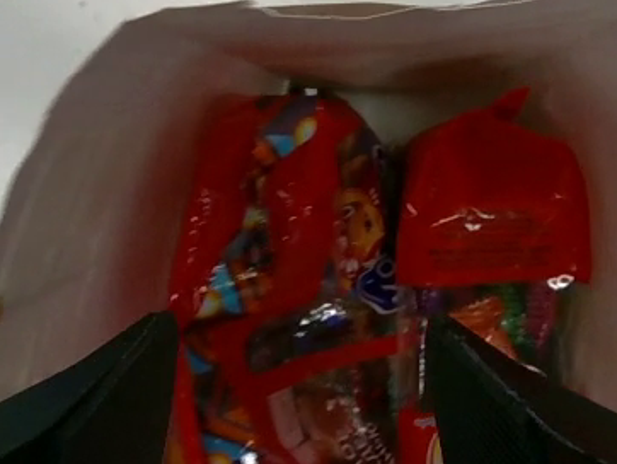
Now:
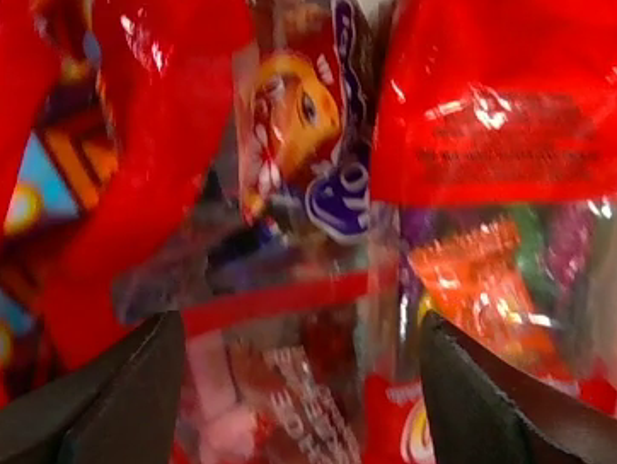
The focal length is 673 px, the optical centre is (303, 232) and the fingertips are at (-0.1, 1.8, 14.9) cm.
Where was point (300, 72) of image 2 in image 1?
[362, 200]
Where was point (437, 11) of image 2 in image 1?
[436, 157]
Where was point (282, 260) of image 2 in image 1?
[338, 327]
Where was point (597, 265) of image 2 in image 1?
[561, 326]
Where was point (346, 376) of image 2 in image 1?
[384, 415]
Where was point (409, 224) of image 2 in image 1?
[424, 300]
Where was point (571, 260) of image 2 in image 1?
[543, 323]
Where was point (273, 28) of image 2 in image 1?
[342, 173]
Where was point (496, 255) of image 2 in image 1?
[487, 320]
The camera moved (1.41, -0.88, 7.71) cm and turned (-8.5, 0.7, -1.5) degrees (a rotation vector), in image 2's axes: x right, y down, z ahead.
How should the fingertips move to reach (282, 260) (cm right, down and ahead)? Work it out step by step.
Same point in image 1: (338, 327)
Lens distortion: small
With the camera's turn undone = (338, 327) rotated by (8.5, -0.7, 1.5) degrees = (328, 227)
Shift in x = 328 - 282 = 46 px
Pixels from centre = 328 - 303 = 25 px
Depth = (focal length * move right - pixels from centre * move ahead) / shift = (673 * 1.41 - 25 * 7.71) / 46 = (948.93 - 192.75) / 46 = 756.18 / 46 = 16.4 cm
Right of the camera = (x - centre x) * depth / focal length = (282 - 303) * 16.4 / 673 = -0.5 cm
Down from the camera = (y - centre y) * depth / focal length = (260 - 232) * 16.4 / 673 = 0.7 cm
From the fingertips = (right, down, depth) - fingertips = (-0.5, 0.7, 16.4) - (-0.1, 1.8, 14.9) = (-0.4, -1.1, 1.5) cm
Would closing now pinch that exact spot? no
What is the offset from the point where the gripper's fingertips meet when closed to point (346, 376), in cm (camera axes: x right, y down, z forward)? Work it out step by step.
Same point in image 1: (384, 415)
Lens distortion: small
With the camera's turn undone = (384, 415) rotated by (8.5, -0.7, 1.5) degrees = (370, 313)
Shift in y = 313 - 376 = -63 px
Pixels from centre = 313 - 232 = 81 px
Depth = (focal length * move down - pixels from centre * move ahead) / shift = (673 * (-0.88) - 81 * 7.71) / (-63) = (-592.24 - 624.51) / (-63) = -1216.75 / (-63) = 19.3 cm
Right of the camera = (x - centre x) * depth / focal length = (346 - 303) * 19.3 / 673 = 1.2 cm
Down from the camera = (y - centre y) * depth / focal length = (376 - 232) * 19.3 / 673 = 4.1 cm
From the fingertips = (right, down, depth) - fingertips = (1.2, 4.1, 19.3) - (-0.1, 1.8, 14.9) = (1.3, 2.3, 4.4) cm
Would closing now pinch that exact spot? no
